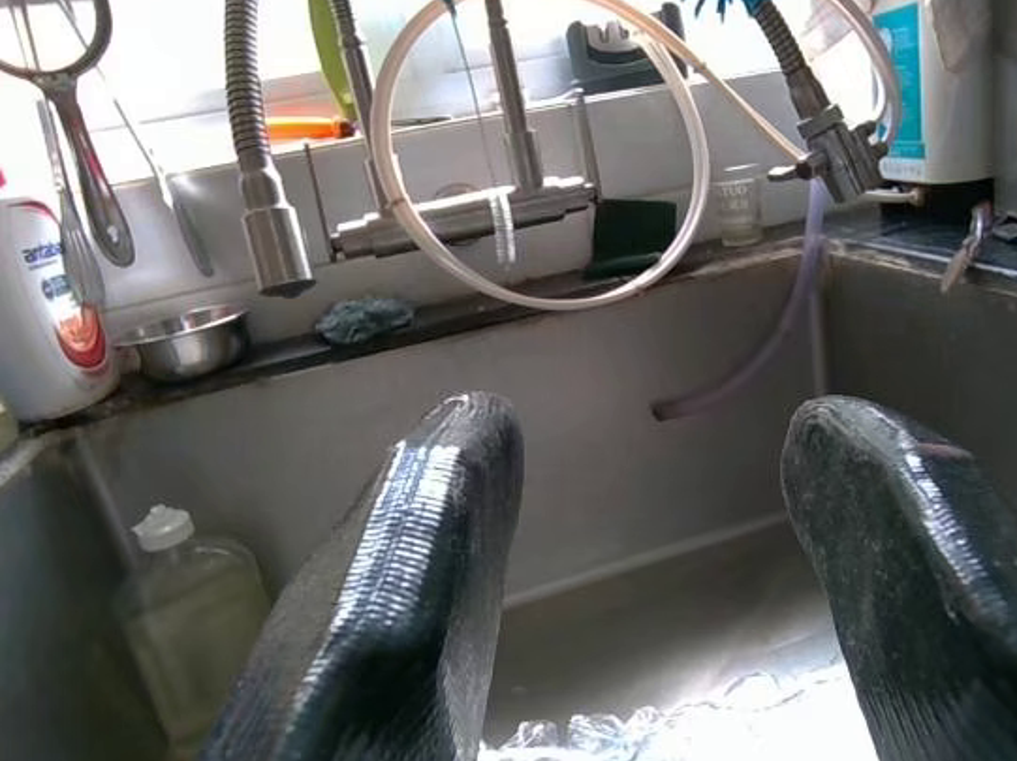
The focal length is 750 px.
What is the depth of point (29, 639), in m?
0.381
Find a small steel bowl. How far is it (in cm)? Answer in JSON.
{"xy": [194, 344], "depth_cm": 48.6}
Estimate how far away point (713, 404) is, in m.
0.589
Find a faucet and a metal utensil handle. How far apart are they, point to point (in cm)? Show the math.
Faucet: at (461, 218), depth ≈ 51.8 cm
Metal utensil handle: at (109, 228), depth ≈ 49.7 cm
Gap across the image ≈ 23.2 cm
Depth gap = 51.8 - 49.7 = 2.1 cm
Distance = sqrt(gap across the image^2 + depth gap^2) = sqrt(23.2^2 + 2.1^2) = 23.3 cm
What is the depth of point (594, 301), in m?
0.526
